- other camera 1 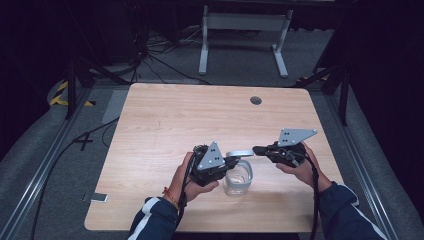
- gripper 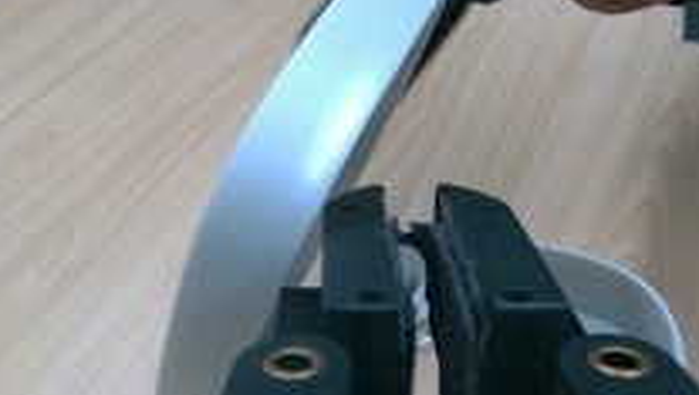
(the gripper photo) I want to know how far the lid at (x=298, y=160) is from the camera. Depth: 0.111 m.
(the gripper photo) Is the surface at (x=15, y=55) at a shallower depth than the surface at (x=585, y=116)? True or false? False
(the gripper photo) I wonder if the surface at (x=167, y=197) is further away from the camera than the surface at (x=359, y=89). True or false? True
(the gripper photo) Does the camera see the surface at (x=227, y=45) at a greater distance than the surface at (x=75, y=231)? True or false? True
